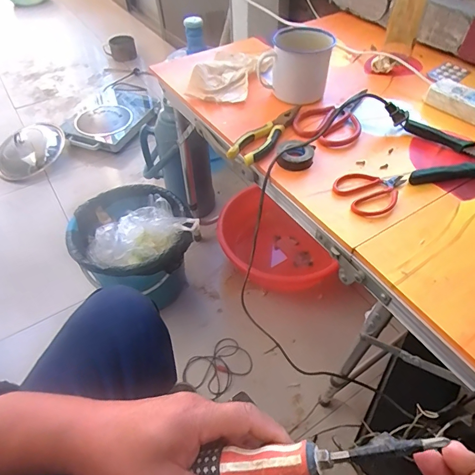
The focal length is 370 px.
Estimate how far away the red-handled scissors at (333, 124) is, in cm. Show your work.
Edges: (292, 125), (361, 101)
Real span across the line of sight ≈ 12.3 cm
Span in the image = √((361 − 292)² + (125 − 101)²) = 73 px
Depth = focal length × real span / span in the image = 370 × 12.3 / 73 = 62.3 cm
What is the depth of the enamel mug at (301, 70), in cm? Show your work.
Edges: (256, 65), (329, 65)
Real span across the line of sight ≈ 13.0 cm
Span in the image = 329 − 256 = 73 px
Depth = focal length × real span / span in the image = 370 × 13.0 / 73 = 65.9 cm
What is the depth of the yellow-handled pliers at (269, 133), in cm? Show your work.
Edges: (226, 156), (300, 107)
Real span across the line of sight ≈ 14.2 cm
Span in the image = √((300 − 226)² + (156 − 107)²) = 89 px
Depth = focal length × real span / span in the image = 370 × 14.2 / 89 = 59.0 cm
